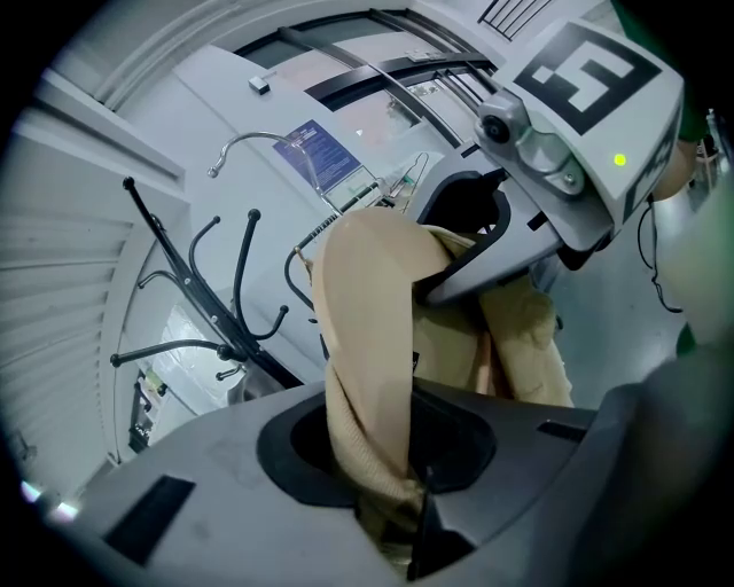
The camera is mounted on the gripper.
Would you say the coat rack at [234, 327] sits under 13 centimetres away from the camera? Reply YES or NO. NO
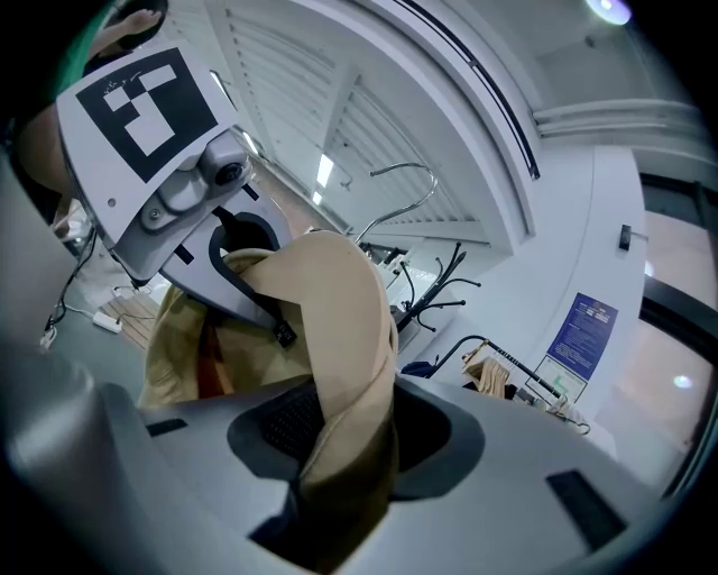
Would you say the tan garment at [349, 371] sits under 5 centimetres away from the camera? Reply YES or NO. NO
